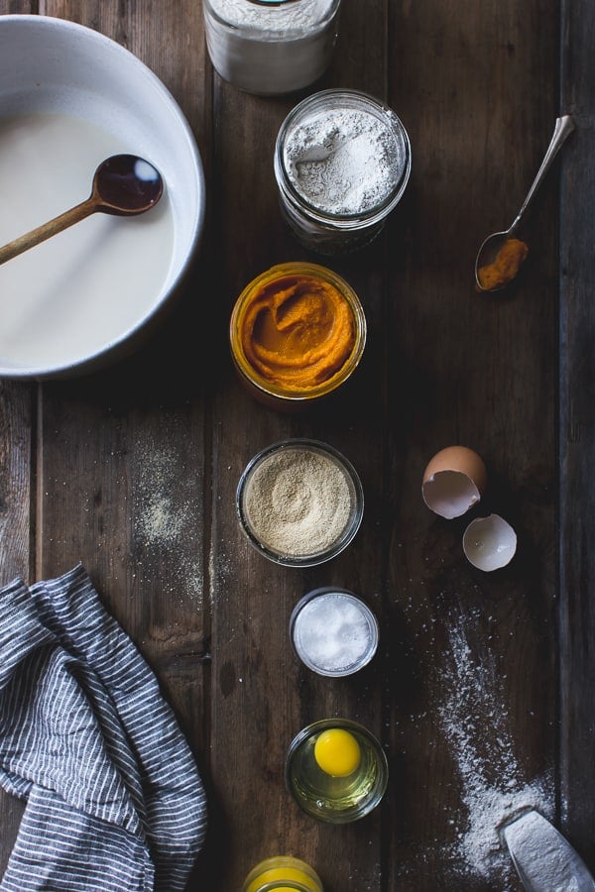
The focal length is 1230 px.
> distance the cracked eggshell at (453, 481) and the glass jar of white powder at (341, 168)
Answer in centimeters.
21.8
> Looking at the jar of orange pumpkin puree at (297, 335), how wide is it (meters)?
0.088
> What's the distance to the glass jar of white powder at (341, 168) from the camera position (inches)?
31.0
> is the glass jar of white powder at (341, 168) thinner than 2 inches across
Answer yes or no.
No.
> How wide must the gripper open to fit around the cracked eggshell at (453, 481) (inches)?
1.6
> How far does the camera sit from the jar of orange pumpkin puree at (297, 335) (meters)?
0.808
